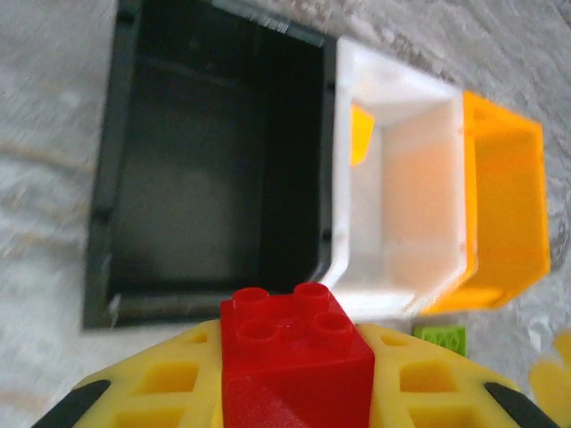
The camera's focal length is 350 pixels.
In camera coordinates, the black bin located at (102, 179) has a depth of 14.4 centimetres.
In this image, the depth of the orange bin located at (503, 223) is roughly 34.3 centimetres.
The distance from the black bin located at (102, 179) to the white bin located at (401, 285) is 23.9 centimetres.
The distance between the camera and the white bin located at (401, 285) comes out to 29.3 centimetres.
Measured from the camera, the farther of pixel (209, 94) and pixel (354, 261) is pixel (354, 261).
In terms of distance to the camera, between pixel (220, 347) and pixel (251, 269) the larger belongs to pixel (251, 269).
